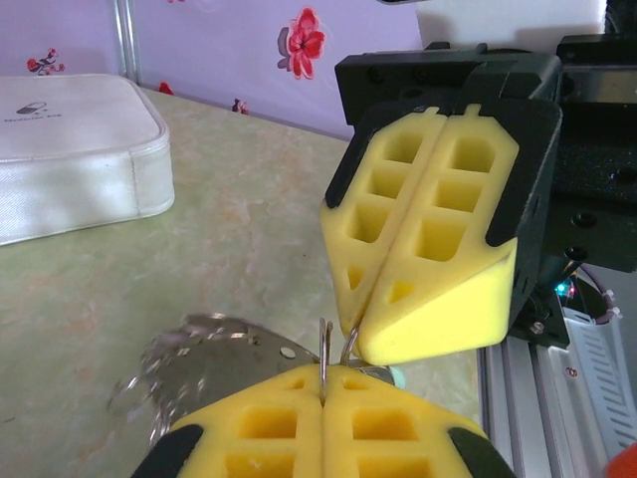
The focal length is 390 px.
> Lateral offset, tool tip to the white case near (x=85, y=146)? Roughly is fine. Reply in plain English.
Compared with the fingertips, the white case near (x=85, y=146) sits off to the side by 10 inches to the left.
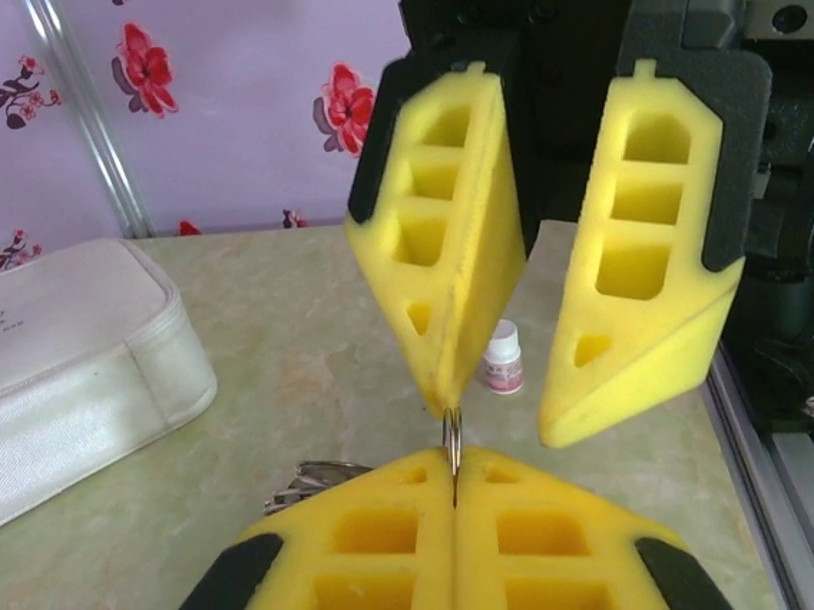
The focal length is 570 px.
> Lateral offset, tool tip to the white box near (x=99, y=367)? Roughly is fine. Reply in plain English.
Compared with the fingertips, the white box near (x=99, y=367) sits off to the side by 10 inches to the left.
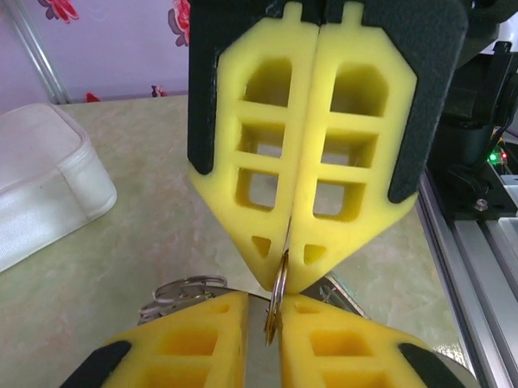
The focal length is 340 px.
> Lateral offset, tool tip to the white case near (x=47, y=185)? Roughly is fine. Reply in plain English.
Compared with the fingertips, the white case near (x=47, y=185) sits off to the side by 10 inches to the left.
